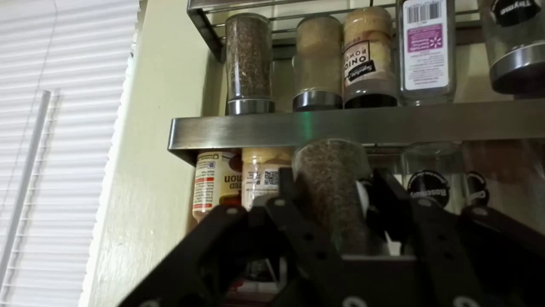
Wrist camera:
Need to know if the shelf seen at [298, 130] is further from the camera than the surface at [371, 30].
No
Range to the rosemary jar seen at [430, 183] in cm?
23.8
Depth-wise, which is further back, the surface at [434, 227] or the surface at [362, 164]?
surface at [362, 164]
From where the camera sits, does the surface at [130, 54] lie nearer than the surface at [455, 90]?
No
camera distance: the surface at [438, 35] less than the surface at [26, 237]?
Yes
